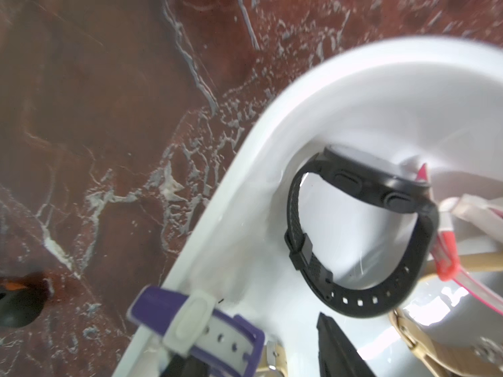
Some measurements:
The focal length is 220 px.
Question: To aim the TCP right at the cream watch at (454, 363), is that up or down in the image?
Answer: down

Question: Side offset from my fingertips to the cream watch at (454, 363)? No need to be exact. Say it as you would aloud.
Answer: nine centimetres right

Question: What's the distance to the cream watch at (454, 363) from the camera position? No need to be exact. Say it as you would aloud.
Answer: eleven centimetres

